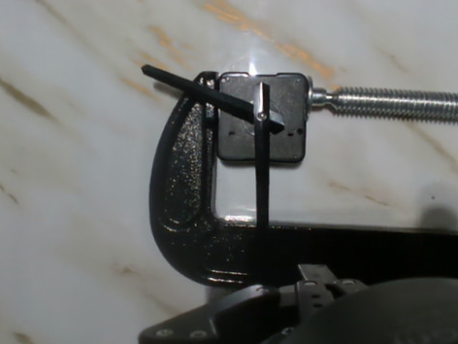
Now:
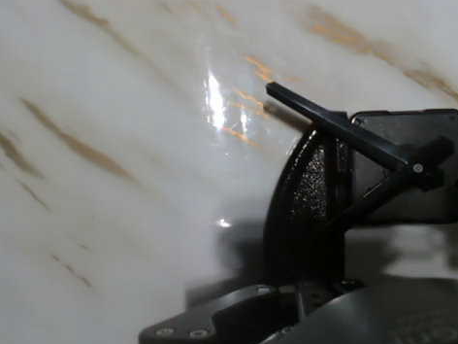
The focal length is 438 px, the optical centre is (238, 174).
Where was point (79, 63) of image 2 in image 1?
[17, 25]
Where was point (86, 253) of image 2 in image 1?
[17, 177]
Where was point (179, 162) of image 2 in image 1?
[93, 109]
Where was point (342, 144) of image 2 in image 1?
[211, 96]
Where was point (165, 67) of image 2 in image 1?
[85, 31]
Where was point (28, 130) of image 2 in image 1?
out of view
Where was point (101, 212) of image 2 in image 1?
[29, 145]
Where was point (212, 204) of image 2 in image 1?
[117, 144]
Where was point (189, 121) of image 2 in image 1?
[102, 76]
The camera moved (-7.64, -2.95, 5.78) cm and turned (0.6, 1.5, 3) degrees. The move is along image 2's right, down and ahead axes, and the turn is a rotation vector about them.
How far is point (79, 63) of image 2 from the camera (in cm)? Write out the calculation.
Match in image 1: (17, 25)
Lens distortion: small
With the camera's turn undone = (17, 25) rotated by (-0.6, -1.5, -3) degrees = (-4, 40)
Disparity in x = -4 - 79 = -83 px
Pixels from centre = -4 - 238 = -242 px
Depth = (focal length * move right - pixels from centre * move ahead) / disparity = (438 * (-7.64) - (-242) * 5.78) / (-83) = (-3346.32 - (-1398.76)) / (-83) = -1947.56 / (-83) = 23.5 cm
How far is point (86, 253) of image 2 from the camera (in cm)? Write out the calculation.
Match in image 1: (17, 177)
Lens distortion: small
With the camera's turn undone = (17, 177) rotated by (-0.6, -1.5, -3) degrees = (3, 194)
Disparity in x = 3 - 86 = -83 px
Pixels from centre = 3 - 238 = -235 px
Depth = (focal length * move right - pixels from centre * move ahead) / disparity = (438 * (-7.64) - (-235) * 5.78) / (-83) = (-3346.32 - (-1358.3)) / (-83) = -1988.02 / (-83) = 24.0 cm
